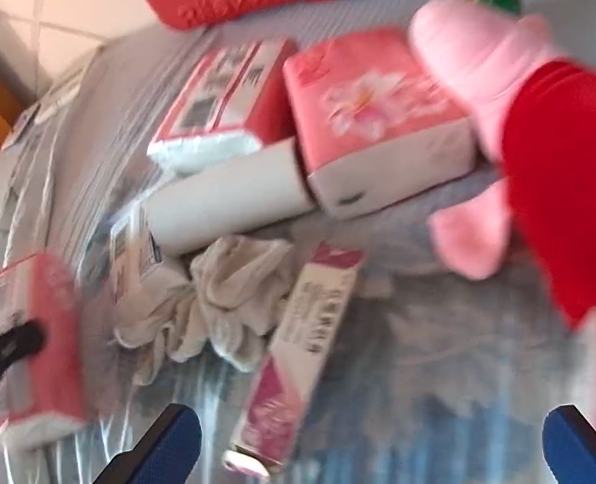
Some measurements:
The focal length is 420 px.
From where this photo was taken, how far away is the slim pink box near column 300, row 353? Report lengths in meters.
Close to 0.188 meters.

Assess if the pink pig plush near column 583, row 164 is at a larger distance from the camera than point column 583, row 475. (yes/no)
Yes

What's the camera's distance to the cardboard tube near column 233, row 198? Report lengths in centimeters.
23.5 centimeters or so.

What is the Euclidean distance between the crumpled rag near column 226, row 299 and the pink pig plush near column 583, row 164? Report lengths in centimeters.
I'd say 17.3 centimeters.

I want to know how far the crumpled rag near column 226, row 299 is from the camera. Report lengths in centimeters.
It's roughly 21.0 centimeters from the lens.

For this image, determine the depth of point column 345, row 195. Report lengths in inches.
That's 8.6 inches.

